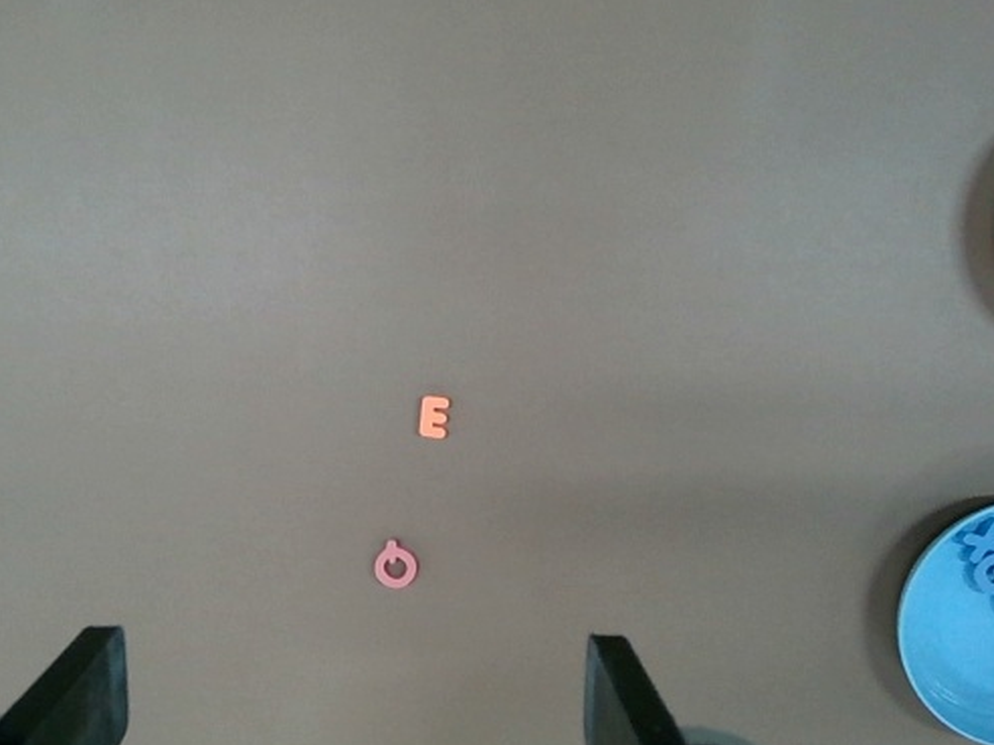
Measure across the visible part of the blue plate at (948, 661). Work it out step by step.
Physical span ~ 17.6 cm
Edge pixels: (970, 513), (970, 739)
Apparent span = 739 - 513 = 226 px
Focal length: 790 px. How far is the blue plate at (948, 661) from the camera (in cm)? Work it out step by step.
Depth = focal length * physical span / apparent span = 790 * 17.6 / 226 = 61.5 cm
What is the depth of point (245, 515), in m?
0.626
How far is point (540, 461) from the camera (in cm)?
61.3
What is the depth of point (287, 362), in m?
0.613
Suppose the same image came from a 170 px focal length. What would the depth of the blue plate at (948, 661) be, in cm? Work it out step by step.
Depth = focal length * physical span / apparent span = 170 * 17.6 / 226 = 13.2 cm
